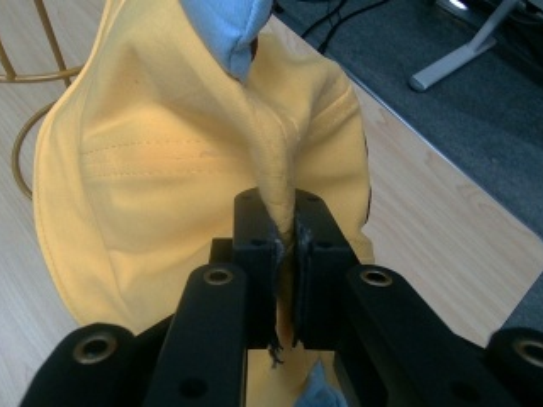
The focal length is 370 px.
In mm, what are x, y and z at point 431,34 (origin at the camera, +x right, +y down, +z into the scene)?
(665, -706, 1598)

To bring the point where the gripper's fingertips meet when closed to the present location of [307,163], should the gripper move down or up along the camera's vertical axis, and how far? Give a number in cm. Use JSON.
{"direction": "up", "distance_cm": 2.4}

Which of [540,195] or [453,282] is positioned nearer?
[453,282]

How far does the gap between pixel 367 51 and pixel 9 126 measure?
1385mm

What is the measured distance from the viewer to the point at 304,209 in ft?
0.319

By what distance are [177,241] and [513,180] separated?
1439 mm

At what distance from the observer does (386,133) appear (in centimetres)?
46.6

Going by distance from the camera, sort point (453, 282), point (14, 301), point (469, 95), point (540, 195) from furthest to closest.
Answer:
point (469, 95) → point (540, 195) → point (453, 282) → point (14, 301)

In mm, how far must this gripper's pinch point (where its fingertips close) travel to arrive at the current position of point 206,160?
36

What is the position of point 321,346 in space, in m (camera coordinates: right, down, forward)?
(0.011, 0.033, 0.085)

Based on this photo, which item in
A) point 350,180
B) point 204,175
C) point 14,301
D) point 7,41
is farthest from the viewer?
point 7,41

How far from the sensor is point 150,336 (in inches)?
2.53

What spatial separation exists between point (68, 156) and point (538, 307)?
4.225 feet

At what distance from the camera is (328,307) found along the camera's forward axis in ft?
0.269

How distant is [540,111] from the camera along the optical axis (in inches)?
58.42

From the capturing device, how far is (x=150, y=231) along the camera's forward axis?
0.460ft

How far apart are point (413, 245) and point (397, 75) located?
1217mm

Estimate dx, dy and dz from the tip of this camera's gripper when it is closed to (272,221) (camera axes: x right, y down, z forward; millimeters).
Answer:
(1, -4, -21)

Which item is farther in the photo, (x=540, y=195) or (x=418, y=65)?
(x=418, y=65)

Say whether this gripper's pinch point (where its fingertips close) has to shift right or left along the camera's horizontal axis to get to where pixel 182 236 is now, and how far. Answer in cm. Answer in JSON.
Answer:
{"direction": "left", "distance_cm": 3.2}

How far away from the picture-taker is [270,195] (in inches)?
3.77

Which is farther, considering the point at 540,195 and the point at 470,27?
the point at 470,27

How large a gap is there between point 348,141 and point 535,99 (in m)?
1.726

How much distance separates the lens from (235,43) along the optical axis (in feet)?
0.297

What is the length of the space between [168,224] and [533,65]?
6.353ft

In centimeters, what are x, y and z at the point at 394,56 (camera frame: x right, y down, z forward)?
(47.9, -57.6, 149.0)

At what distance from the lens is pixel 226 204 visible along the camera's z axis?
130 millimetres
